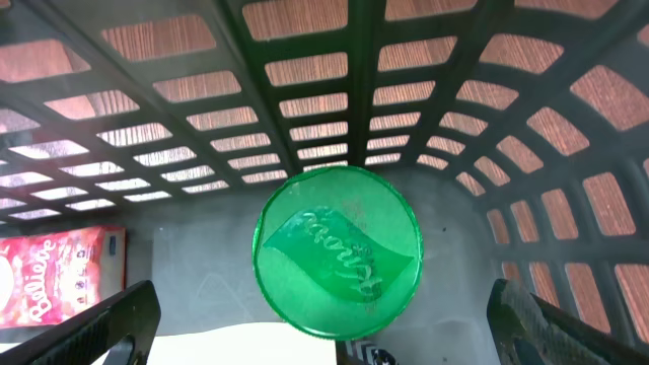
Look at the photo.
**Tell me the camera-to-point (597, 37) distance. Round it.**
9 centimeters.

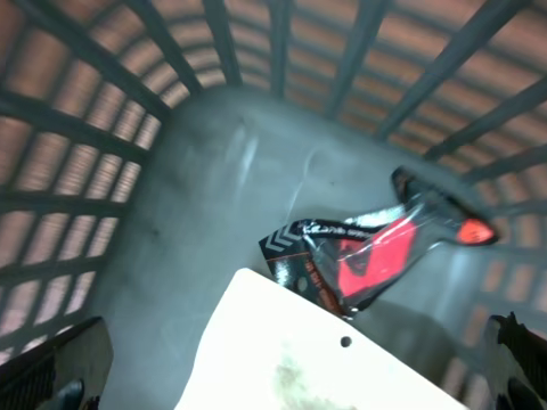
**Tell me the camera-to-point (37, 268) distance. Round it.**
19 centimeters.

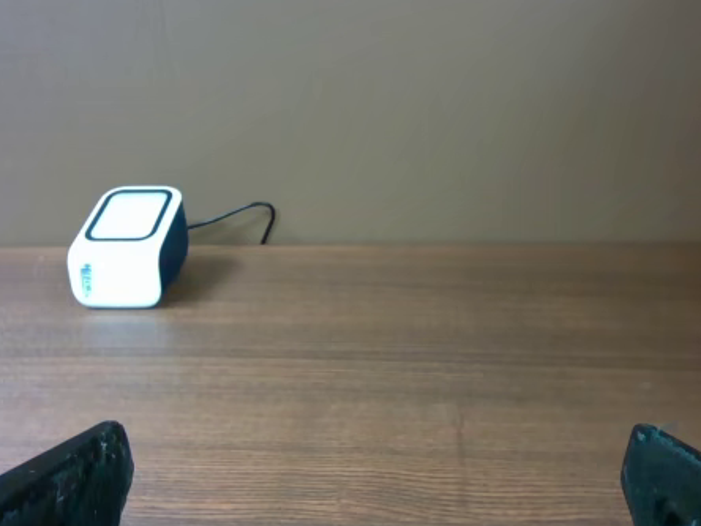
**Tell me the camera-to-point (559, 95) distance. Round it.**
56 centimeters.

